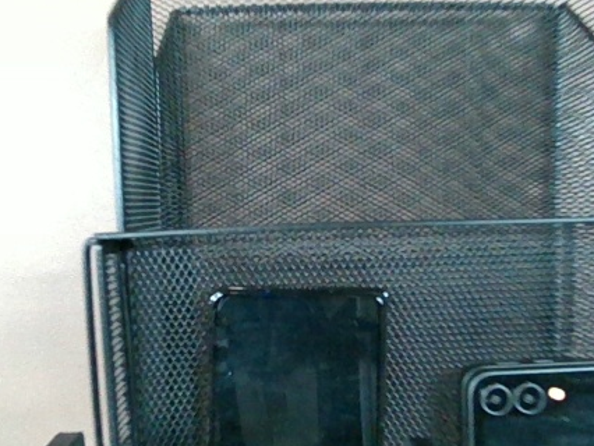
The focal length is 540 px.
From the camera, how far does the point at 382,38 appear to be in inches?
13.65

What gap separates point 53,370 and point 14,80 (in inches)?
7.36

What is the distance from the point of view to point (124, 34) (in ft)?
0.747

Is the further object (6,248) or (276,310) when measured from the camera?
(6,248)

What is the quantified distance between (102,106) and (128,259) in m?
0.173

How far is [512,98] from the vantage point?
351mm

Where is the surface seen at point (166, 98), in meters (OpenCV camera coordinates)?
(-0.077, -0.073, 0.321)

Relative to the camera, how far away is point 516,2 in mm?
345

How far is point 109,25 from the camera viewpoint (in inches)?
8.48

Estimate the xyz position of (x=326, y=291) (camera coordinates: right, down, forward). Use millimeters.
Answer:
(12, 28, 214)

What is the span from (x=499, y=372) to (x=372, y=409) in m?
0.053

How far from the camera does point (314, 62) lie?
1.132 ft

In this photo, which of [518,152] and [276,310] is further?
[518,152]

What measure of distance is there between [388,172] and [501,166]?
73 mm

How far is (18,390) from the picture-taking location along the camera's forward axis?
0.342 m

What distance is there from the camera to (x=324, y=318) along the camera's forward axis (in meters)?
0.213

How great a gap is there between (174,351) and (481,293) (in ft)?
0.685

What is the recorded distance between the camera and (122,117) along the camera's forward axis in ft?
0.723

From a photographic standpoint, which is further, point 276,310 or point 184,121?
point 184,121

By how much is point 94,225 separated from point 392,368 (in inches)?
8.47

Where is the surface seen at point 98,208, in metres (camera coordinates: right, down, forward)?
(-0.127, -0.009, 0.342)
